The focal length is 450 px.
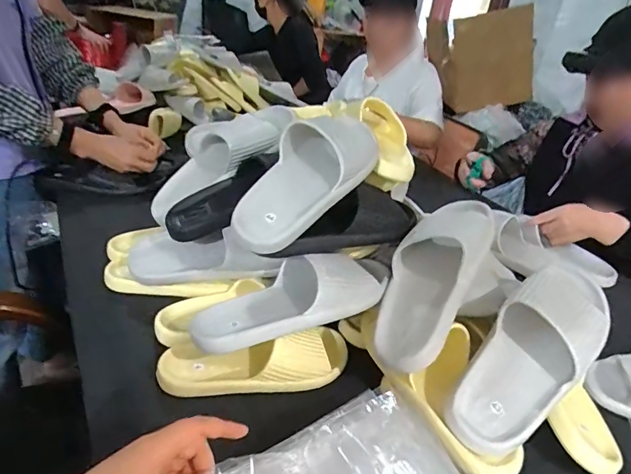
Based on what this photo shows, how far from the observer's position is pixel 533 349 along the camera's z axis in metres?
0.521

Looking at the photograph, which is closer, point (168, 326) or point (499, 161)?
point (168, 326)

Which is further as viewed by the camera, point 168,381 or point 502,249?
point 502,249

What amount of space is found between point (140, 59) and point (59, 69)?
74.2 centimetres

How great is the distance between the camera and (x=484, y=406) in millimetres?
502

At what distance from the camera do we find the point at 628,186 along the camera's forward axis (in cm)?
110.3

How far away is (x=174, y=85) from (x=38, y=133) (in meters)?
0.845

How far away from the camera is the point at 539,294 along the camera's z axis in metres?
0.538

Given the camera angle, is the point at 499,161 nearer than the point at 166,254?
No

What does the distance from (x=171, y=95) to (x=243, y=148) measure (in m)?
1.112

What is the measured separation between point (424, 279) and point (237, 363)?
26.2 centimetres

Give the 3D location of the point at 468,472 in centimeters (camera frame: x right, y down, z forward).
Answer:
(16.0, 24.5, 47.4)

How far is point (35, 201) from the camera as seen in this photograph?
87.6cm

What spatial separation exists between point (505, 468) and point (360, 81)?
149.6cm

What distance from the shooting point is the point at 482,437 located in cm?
48.3

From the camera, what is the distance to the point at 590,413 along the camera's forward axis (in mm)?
541

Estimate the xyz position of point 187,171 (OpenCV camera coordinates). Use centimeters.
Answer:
(-21.6, -11.0, 76.7)

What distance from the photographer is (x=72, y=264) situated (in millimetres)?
716

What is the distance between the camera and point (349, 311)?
560 mm

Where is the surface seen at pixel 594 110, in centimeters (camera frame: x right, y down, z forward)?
(67.4, -30.4, 109.5)

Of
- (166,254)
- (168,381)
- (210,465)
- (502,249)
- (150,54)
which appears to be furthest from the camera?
(150,54)

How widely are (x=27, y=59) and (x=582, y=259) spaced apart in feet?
4.107

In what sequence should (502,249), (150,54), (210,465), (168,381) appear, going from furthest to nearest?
1. (150,54)
2. (502,249)
3. (168,381)
4. (210,465)
